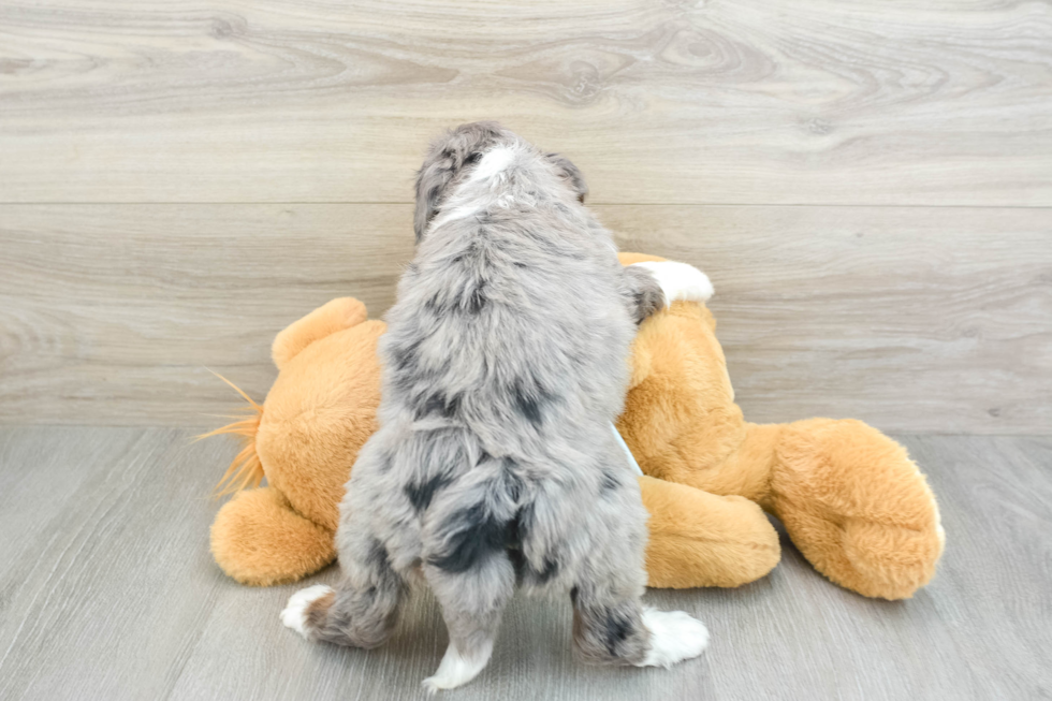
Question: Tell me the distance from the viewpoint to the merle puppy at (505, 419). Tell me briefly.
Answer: The merle puppy at (505, 419) is at a depth of 21.1 inches.

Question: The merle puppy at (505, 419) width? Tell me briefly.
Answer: The estimated width of the merle puppy at (505, 419) is 5.2 inches.

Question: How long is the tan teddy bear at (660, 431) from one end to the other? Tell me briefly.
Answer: The longest visible dimension of the tan teddy bear at (660, 431) is 19.3 inches.

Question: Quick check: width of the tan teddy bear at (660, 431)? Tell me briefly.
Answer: The tan teddy bear at (660, 431) is roughly 8.8 inches across.

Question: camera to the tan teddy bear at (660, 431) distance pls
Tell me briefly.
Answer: From the lens, the tan teddy bear at (660, 431) is about 26.0 inches away.

